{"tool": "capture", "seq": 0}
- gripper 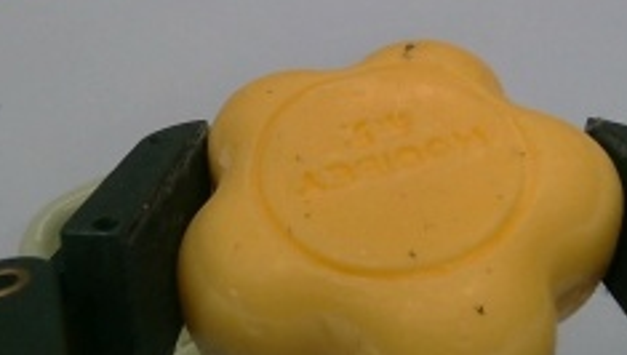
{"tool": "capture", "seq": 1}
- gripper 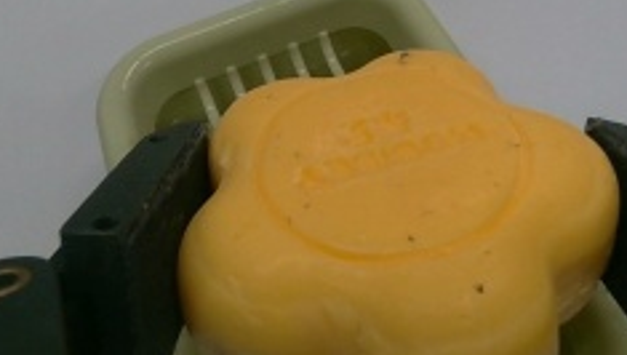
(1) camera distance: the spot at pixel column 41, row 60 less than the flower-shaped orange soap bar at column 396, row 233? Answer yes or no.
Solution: no
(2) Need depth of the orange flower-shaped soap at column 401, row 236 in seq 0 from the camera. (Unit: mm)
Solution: roughly 71 millimeters
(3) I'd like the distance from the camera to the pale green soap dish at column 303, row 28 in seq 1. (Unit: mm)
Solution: roughly 154 millimeters
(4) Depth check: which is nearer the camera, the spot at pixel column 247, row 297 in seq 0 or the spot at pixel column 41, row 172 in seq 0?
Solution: the spot at pixel column 247, row 297 in seq 0
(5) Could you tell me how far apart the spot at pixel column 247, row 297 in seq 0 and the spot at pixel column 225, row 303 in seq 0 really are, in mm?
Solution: roughly 3 millimeters
